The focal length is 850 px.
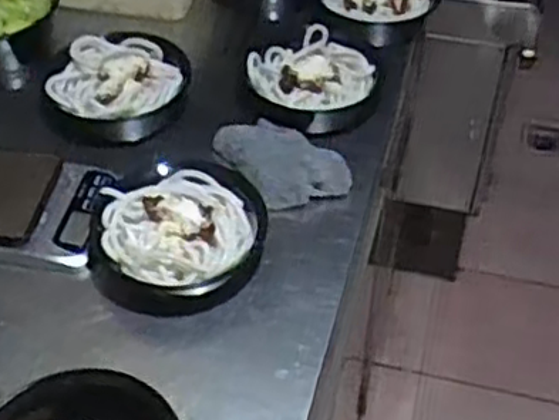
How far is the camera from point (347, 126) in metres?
1.094

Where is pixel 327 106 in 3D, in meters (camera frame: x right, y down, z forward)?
(0.060, -0.129, 1.051)

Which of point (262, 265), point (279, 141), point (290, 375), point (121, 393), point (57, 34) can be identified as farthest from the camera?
point (57, 34)

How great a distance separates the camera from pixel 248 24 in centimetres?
126.3

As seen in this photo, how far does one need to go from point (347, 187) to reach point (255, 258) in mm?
156

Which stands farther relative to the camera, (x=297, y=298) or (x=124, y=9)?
(x=124, y=9)

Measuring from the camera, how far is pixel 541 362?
1.943 metres

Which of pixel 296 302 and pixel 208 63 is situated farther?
pixel 208 63

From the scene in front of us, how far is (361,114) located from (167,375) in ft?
1.520

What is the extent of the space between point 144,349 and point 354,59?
473 millimetres

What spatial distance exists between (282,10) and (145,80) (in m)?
0.269

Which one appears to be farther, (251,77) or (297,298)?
(251,77)

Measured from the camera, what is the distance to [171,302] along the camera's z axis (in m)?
0.845

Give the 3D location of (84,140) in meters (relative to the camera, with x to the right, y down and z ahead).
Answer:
(-0.240, -0.086, 1.047)

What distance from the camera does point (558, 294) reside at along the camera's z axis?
7.061 ft

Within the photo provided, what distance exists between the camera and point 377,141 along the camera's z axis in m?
1.159

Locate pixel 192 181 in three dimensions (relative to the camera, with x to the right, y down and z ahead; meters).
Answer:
(-0.090, -0.030, 0.885)

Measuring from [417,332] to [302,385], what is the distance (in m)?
1.173

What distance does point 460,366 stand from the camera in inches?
74.84

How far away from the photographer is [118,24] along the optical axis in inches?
47.58

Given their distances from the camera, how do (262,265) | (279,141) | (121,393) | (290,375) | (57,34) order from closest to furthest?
1. (121,393)
2. (290,375)
3. (262,265)
4. (279,141)
5. (57,34)

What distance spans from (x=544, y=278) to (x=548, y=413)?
0.468m

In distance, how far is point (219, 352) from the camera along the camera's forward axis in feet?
2.653
